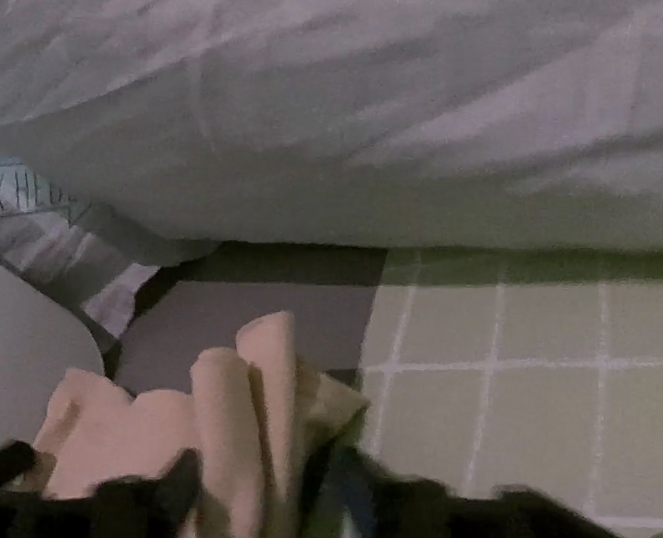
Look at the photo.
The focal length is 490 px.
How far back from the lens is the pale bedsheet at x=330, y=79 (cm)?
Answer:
Looks like 12.1 centimetres.
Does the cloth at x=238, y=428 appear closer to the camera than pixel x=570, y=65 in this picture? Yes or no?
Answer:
no
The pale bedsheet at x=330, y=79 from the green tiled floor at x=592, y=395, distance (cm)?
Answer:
Just about 11.3 centimetres.
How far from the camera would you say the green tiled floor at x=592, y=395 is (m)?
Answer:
Maybe 0.125 metres.
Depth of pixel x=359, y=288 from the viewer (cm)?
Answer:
It's about 20.6 centimetres away.
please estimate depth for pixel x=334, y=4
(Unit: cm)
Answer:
Approximately 10.8 centimetres.
